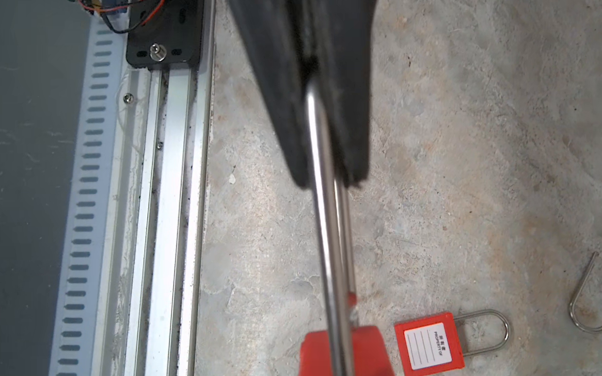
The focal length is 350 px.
What is the depth value of point (288,283)?
[A] 30 cm
[B] 20 cm
Answer: [A] 30 cm
Which has the larger depth value, point (16,10) or point (426,7)?
[A] point (426,7)
[B] point (16,10)
Answer: [B] point (16,10)
Estimate how far from the lens point (533,329) is.
[A] 6 cm
[B] 12 cm
[C] 24 cm
Answer: [C] 24 cm
depth of point (590,126)
[A] 50 cm
[B] 27 cm
Answer: [B] 27 cm
need distance point (288,283) to point (16,10)
[A] 40 cm
[B] 75 cm
[C] 263 cm
[D] 141 cm
Answer: [A] 40 cm
